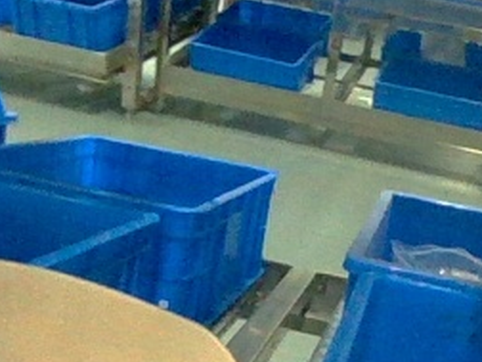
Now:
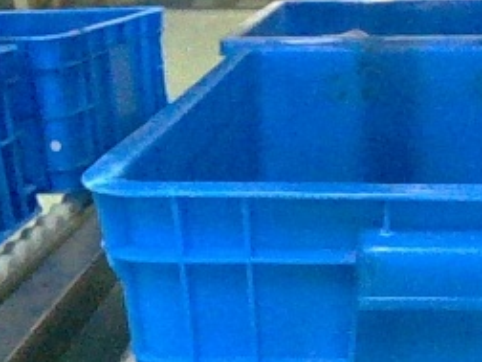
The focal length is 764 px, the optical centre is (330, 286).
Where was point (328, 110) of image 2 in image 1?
[434, 344]
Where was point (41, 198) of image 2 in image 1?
hidden
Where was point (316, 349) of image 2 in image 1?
out of view
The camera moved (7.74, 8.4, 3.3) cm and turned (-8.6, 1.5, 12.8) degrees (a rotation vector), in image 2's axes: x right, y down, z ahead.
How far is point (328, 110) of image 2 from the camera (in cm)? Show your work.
Match in image 1: (434, 344)
Lens distortion: small
With the camera's turn undone = (434, 344) rotated by (8.6, -1.5, -12.8) degrees = (411, 208)
Disparity in y = 208 - 110 = 98 px
Pixels from centre = 208 - 286 = -78 px
Depth = (focal length * move down - pixels from centre * move ahead) / disparity = (764 * 8.4 - (-78) * 3.3) / 98 = (6417.6 - (-257.4)) / 98 = 6675 / 98 = 68.1 cm
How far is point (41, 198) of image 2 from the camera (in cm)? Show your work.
Match in image 1: hidden, so can't triangulate
Estimated depth ~ 79.3 cm
